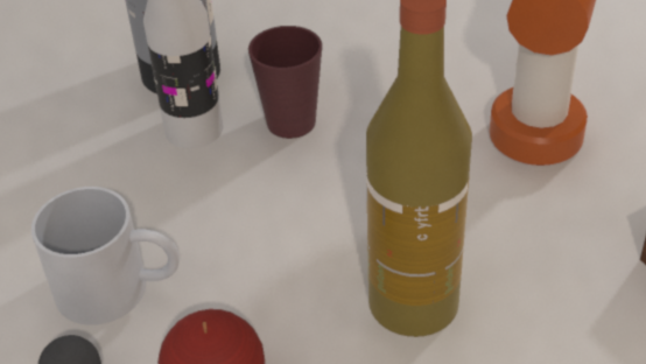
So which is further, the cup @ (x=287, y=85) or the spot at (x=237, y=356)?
That would be the cup @ (x=287, y=85).
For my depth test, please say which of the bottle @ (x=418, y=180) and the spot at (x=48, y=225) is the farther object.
The spot at (x=48, y=225) is the more distant one.
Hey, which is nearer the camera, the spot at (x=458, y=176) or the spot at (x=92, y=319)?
The spot at (x=458, y=176), it seems.
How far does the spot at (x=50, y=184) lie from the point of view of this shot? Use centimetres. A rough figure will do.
It's 97 cm away.
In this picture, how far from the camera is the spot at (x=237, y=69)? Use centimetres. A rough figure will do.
109 cm from the camera.
